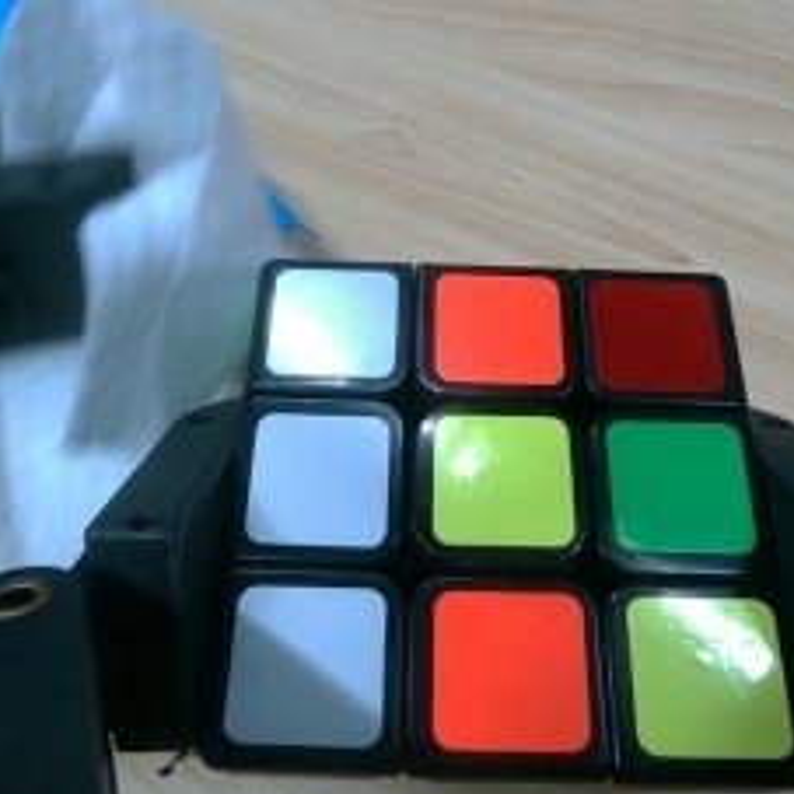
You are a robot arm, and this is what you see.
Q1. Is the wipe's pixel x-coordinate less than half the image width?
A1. yes

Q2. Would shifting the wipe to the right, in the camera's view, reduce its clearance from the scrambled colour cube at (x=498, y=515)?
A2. yes

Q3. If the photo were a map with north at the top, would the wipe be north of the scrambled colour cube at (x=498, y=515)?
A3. yes

